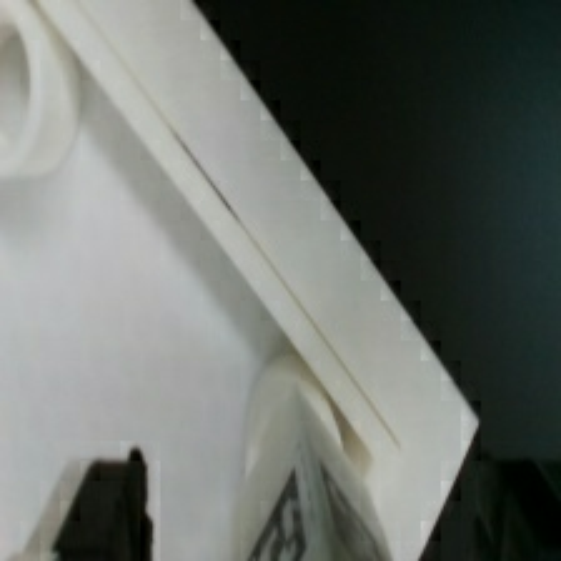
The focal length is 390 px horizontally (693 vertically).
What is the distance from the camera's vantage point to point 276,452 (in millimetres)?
107

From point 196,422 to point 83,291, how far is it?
4.8 cm

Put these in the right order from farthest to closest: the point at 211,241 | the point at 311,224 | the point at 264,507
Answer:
the point at 211,241
the point at 311,224
the point at 264,507

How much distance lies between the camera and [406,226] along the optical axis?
0.154m

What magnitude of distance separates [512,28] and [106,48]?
14.4 centimetres

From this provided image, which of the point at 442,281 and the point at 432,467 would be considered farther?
the point at 442,281

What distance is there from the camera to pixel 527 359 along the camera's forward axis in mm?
165

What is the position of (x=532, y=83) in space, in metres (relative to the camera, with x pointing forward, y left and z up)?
(0.154, -0.096, 0.042)

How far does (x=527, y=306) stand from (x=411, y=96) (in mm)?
70

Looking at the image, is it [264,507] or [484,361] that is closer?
[264,507]

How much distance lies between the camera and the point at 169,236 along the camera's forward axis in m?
0.142

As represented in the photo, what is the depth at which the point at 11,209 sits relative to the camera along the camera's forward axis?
13.6cm

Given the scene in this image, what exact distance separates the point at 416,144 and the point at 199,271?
0.087m

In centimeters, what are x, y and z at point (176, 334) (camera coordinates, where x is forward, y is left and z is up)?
(14.6, 4.0, -1.2)

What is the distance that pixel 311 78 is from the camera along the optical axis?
0.476ft

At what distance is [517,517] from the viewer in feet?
0.233

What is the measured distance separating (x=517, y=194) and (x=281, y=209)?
3.96 inches

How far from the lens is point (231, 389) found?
0.150 m

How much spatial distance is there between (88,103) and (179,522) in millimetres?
92

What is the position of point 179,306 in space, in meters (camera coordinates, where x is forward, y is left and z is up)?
(0.145, 0.039, -0.006)

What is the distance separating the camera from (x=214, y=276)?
0.145 metres

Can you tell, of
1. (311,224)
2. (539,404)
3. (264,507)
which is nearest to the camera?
(264,507)

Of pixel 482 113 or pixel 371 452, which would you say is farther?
pixel 482 113
